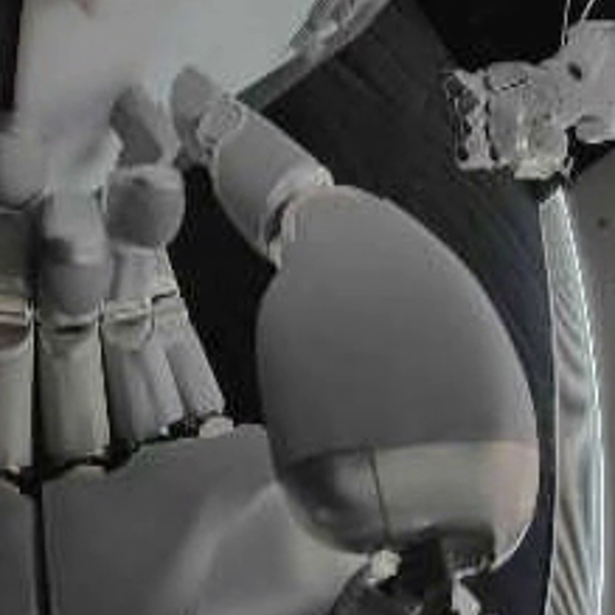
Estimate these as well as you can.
How far away does pixel 37,68 sit from the point where this was shot (cm)? Answer: 6.3 cm
Depth reading at pixel 80,71 (cm)? Answer: 7.8 cm
farther from camera: pixel 96,88 or pixel 214,4? Answer: pixel 214,4
How far away does pixel 80,130 sit from the point where this was shot (cm)? Answer: 10.1 cm
Pixel 296,4 — depth (cm)? Answer: 19.5 cm
how far pixel 80,130 from pixel 214,4
I need it in cm. Answer: 6.0 cm
How far apart, point to point, are pixel 80,71 and pixel 96,88 (cm)? Answer: 1.4 cm
Estimate the distance between the camera and pixel 161,141. I need it in cm. Answer: 10.7 cm
